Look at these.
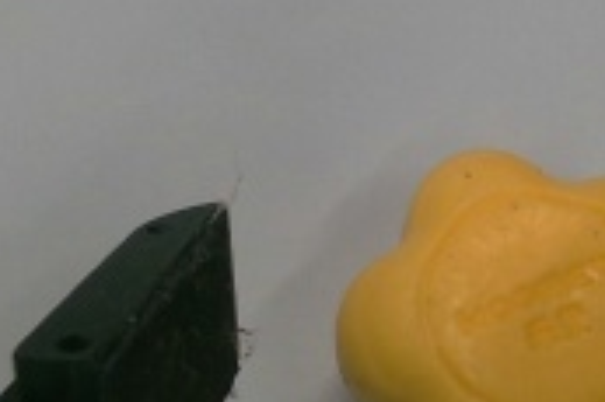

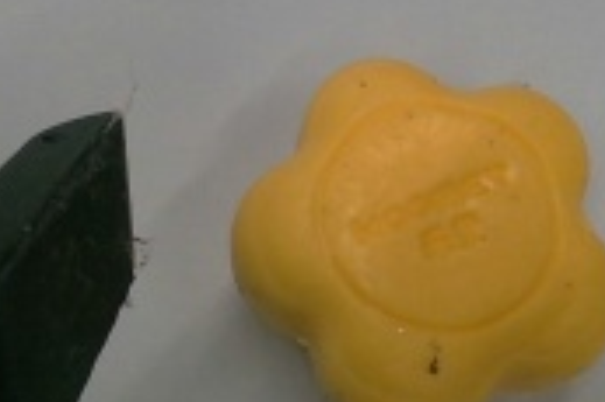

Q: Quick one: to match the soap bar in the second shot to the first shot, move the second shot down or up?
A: down
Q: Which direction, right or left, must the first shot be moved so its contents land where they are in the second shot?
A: left
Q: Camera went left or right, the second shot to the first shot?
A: left
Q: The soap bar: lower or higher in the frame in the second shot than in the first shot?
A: higher
